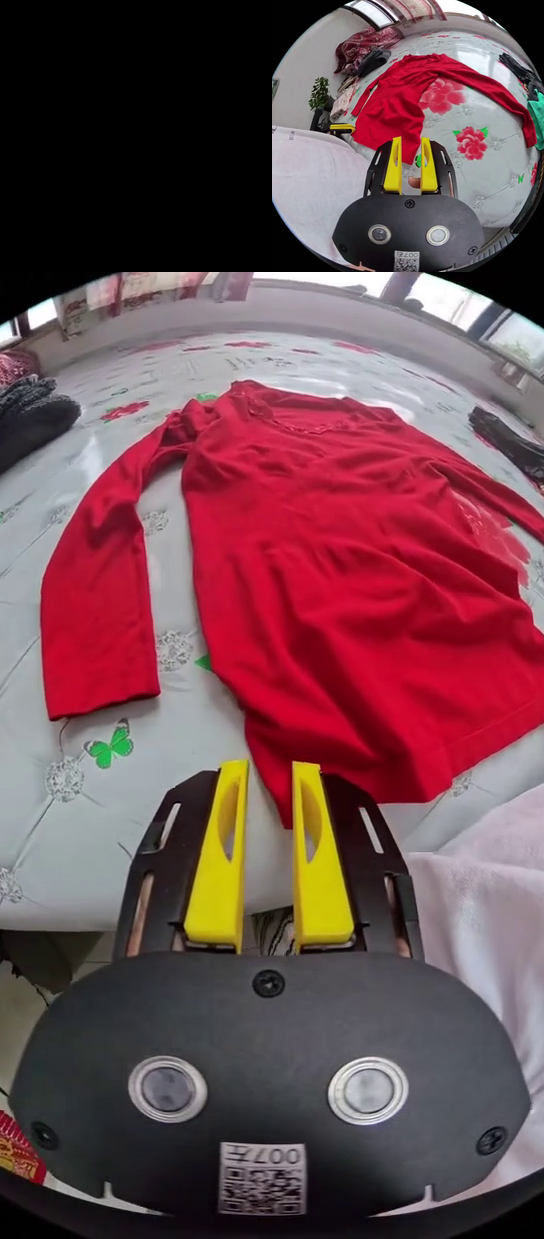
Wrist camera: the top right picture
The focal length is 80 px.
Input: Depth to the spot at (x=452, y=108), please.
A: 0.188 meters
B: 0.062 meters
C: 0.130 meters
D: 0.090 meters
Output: A
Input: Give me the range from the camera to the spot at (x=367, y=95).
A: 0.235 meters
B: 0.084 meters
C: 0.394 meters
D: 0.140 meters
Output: C
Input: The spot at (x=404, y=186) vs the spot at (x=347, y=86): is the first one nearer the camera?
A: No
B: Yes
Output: B
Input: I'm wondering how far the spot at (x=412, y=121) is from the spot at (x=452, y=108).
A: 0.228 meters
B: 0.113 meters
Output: B
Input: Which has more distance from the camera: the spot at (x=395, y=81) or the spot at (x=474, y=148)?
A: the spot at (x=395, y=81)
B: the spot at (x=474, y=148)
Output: A
